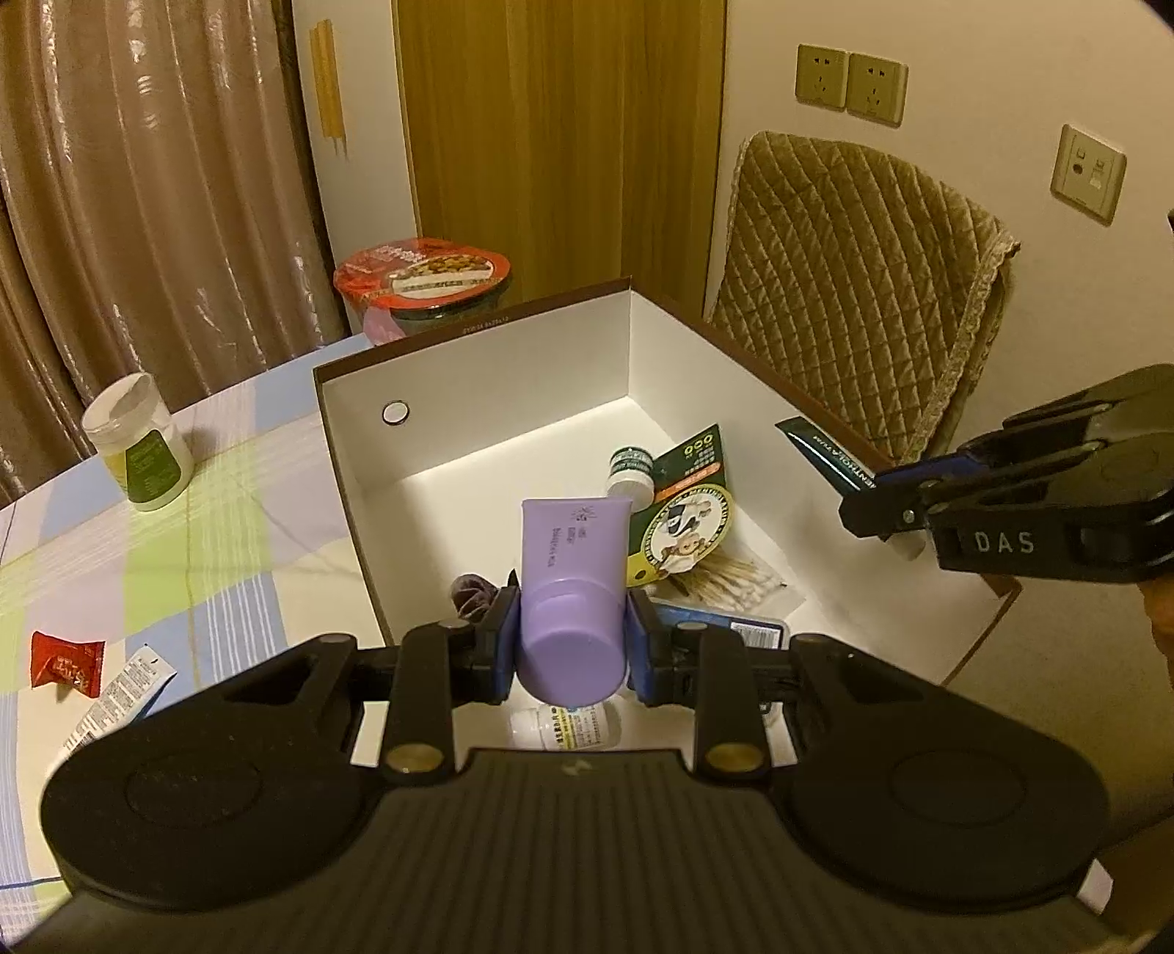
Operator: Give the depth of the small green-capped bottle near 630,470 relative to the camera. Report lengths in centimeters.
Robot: About 35.2 centimeters
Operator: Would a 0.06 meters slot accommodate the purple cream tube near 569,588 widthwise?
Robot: Yes
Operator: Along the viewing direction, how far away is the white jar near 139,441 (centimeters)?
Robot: About 34.9 centimeters
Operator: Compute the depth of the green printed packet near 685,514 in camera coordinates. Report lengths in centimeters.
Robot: About 33.1 centimeters
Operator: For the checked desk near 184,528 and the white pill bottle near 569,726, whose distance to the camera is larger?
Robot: The checked desk
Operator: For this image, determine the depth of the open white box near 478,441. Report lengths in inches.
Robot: About 16.5 inches
